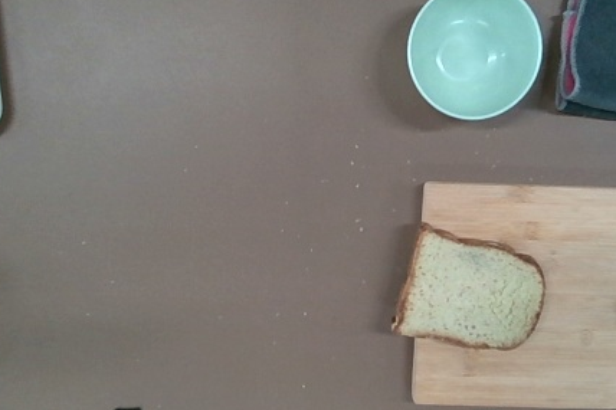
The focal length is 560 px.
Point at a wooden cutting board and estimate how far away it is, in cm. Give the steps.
Position in the image: (579, 360)
Endpoints: (577, 407), (583, 187)
Span in pixels = √((583 - 577)² + (407 - 187)²) = 220 px
True span ≈ 23.9 cm
Depth = focal length · true span / span in pixels = 560 · 23.9 / 220 = 60.8 cm
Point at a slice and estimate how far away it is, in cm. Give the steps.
Position in the image: (472, 292)
Endpoints: (407, 277), (540, 312)
Span in pixels = √((540 - 407)² + (312 - 277)²) = 138 px
True span ≈ 13.9 cm
Depth = focal length · true span / span in pixels = 560 · 13.9 / 138 = 56.4 cm
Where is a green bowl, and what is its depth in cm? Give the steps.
Position in the image: (477, 33)
Endpoints: (408, 49), (541, 49)
Span in pixels = 541 - 408 = 133 px
True span ≈ 11.9 cm
Depth = focal length · true span / span in pixels = 560 · 11.9 / 133 = 50.1 cm
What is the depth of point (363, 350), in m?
0.602
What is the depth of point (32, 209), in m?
0.575
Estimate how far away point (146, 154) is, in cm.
56.5
